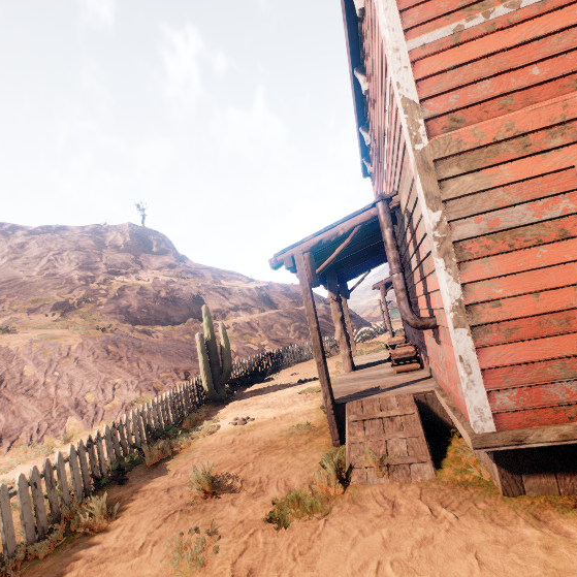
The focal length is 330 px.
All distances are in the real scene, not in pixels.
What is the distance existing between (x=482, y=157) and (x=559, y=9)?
1489 mm

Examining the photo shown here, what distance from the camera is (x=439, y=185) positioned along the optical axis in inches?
133

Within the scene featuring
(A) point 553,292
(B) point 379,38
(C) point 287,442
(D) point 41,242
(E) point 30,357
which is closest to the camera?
(A) point 553,292

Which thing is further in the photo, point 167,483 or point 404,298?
point 167,483

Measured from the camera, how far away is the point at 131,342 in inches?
622

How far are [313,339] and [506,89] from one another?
3.93 m

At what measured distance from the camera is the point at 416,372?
6.66 meters

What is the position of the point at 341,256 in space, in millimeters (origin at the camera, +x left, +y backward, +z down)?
(-1207, -7544, -704)

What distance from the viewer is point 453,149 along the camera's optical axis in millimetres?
3361

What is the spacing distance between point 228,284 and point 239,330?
1222 cm

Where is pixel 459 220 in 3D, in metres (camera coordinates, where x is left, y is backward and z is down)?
(-1.72, -3.32, -0.67)

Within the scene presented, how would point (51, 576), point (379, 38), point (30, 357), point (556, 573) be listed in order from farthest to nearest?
point (30, 357) → point (379, 38) → point (51, 576) → point (556, 573)

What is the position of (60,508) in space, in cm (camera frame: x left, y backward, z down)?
(352, -499, 341)

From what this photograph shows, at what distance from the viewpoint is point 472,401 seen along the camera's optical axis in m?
3.14

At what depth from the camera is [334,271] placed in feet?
28.2

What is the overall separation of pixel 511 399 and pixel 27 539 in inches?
231

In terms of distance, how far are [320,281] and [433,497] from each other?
5620mm

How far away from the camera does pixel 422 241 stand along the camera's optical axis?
407 cm

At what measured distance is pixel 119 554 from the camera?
3.50 metres

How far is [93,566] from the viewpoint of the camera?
3.36 metres

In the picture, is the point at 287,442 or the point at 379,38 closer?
the point at 379,38

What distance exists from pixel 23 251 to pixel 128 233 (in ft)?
43.4

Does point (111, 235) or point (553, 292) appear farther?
point (111, 235)
